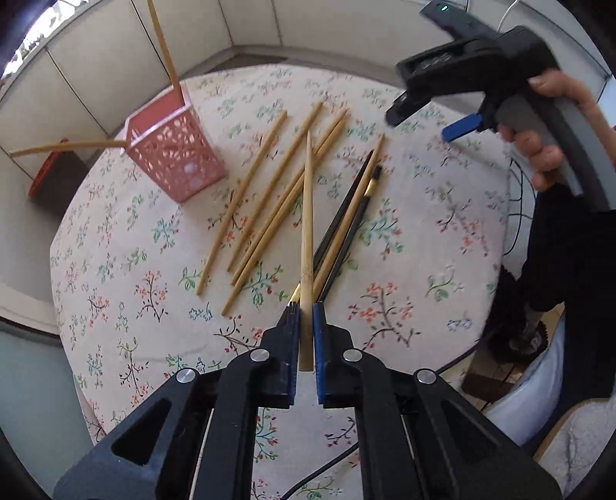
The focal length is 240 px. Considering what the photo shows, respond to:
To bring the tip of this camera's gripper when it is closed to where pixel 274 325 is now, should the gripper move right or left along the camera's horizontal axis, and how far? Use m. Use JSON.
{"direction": "left", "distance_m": 0.026}

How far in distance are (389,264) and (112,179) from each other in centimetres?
42.3

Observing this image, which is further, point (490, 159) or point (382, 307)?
point (490, 159)

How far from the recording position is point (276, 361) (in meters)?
0.078

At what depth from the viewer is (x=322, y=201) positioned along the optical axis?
0.703 ft

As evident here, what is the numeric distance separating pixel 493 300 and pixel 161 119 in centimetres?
37.7

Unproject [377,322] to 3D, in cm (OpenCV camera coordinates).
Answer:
(5.2, 5.4, 16.8)

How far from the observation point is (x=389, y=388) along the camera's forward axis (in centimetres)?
6.1

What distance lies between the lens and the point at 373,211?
0.672 feet

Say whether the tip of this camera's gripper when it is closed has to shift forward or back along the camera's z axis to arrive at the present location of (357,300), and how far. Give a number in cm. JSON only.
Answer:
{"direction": "forward", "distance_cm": 4.6}

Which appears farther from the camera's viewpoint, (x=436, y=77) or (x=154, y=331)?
(x=154, y=331)

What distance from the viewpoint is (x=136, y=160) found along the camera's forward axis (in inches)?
6.33

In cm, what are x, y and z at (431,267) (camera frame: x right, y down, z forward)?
(10.3, 1.4, 17.9)

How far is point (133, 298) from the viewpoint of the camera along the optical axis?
0.652ft

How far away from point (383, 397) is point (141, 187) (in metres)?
0.353

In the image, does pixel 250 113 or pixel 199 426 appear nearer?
pixel 199 426

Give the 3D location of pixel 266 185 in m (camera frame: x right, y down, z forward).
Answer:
(-0.041, -0.066, 0.229)

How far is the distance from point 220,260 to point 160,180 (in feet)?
0.345

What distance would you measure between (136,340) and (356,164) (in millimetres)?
290

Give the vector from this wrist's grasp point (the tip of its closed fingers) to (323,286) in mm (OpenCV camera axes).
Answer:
(13, -7, 53)

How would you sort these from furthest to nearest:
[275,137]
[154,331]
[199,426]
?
[275,137] → [154,331] → [199,426]

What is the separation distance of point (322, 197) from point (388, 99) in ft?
0.657

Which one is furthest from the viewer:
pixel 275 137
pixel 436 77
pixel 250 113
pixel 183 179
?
pixel 250 113

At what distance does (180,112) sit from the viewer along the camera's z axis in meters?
0.149

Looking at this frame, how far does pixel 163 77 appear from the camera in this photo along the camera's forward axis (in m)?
0.749

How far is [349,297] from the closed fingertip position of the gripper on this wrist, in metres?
0.058

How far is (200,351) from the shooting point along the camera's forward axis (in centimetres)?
17.3
